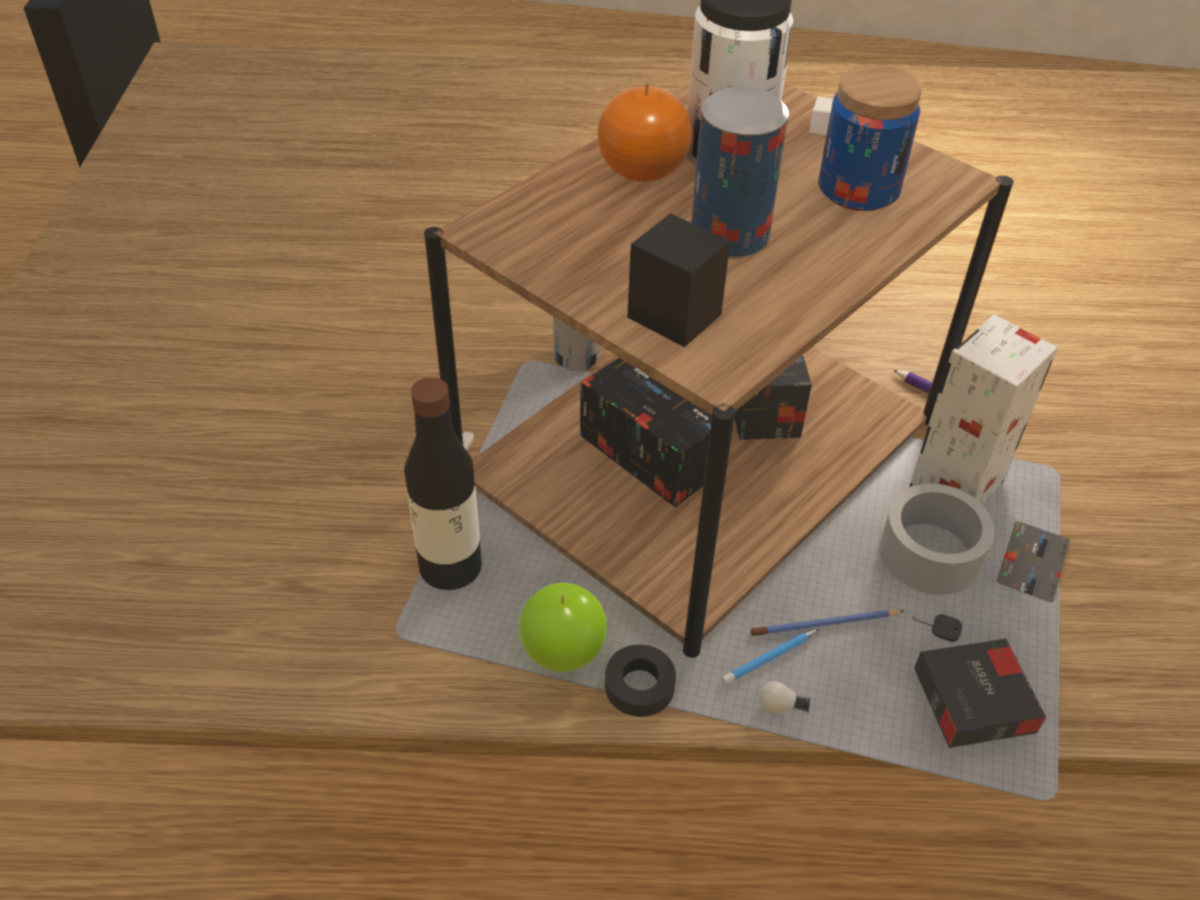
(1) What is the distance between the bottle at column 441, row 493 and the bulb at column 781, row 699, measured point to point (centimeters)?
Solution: 34
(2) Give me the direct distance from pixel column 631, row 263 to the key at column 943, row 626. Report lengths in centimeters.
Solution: 47
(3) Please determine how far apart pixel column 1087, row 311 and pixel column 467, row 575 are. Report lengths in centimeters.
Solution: 82
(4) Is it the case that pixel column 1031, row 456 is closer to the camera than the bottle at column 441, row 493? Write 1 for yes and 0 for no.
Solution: 0
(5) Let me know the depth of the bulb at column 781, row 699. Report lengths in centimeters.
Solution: 99
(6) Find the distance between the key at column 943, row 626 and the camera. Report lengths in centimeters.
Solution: 107
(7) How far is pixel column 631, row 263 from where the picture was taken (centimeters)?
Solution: 86
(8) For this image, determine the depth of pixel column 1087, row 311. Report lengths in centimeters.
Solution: 140
